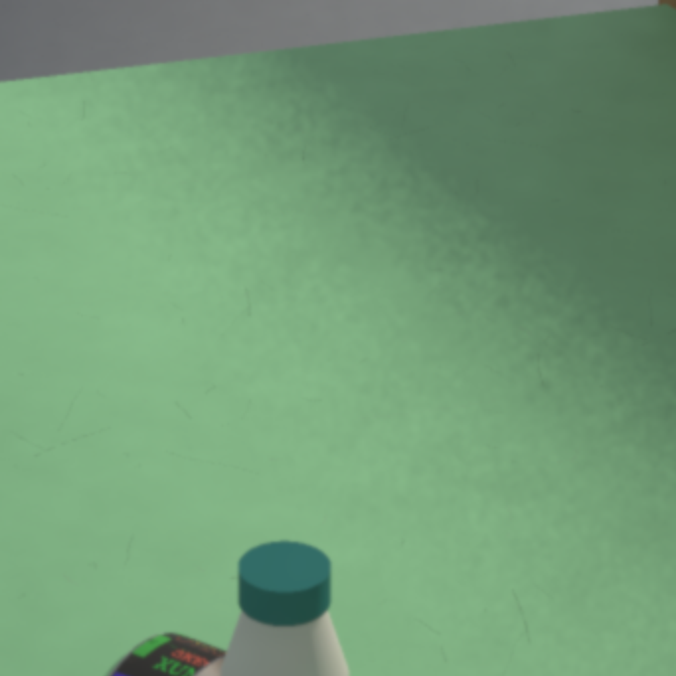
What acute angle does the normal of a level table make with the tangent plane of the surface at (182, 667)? 89°
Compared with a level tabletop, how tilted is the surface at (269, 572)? 0°
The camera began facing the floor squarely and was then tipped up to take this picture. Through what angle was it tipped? 64°
